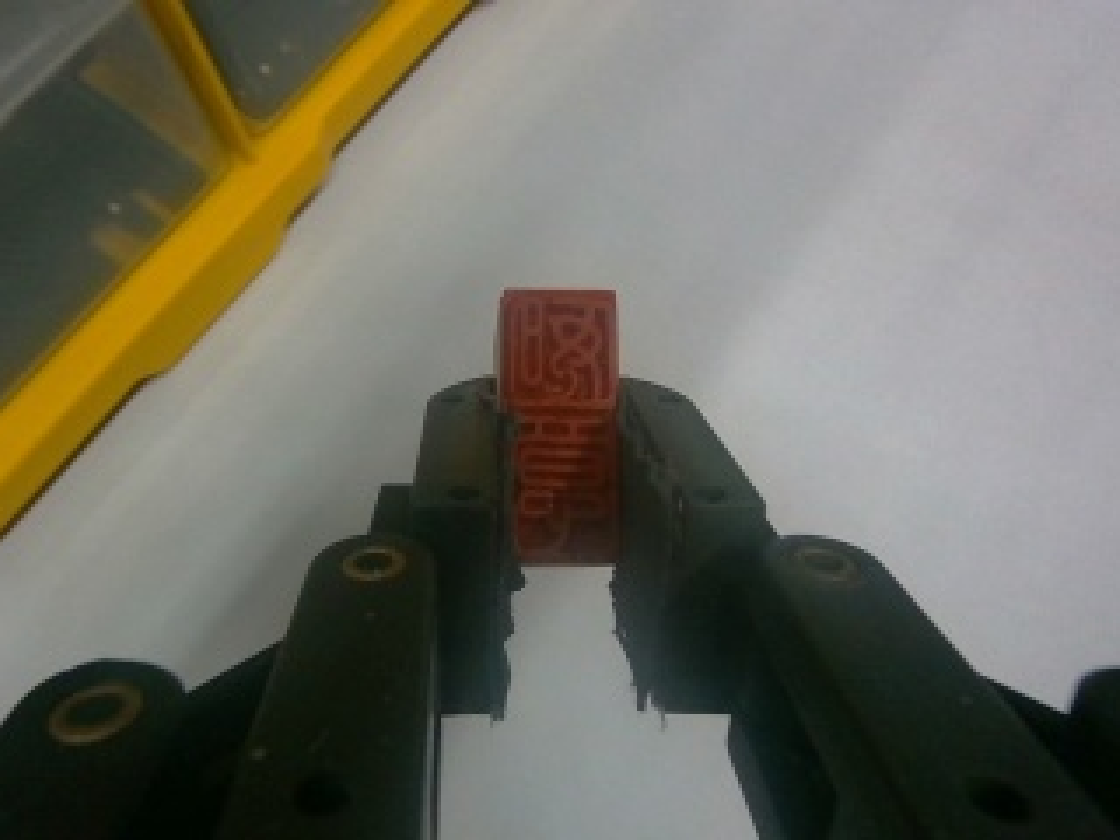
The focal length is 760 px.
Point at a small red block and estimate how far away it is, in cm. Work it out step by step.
Location: (558, 428)
Edge pixels: (558, 292), (558, 565)
Size in pixels = 565 − 292 = 273 px
Physical size ≈ 3.9 cm
Distance = focal length × physical size ÷ size in pixels = 760 × 3.9 ÷ 273 = 10.9 cm
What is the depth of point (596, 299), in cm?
10.9
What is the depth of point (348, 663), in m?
0.060
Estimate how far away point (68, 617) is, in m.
0.197
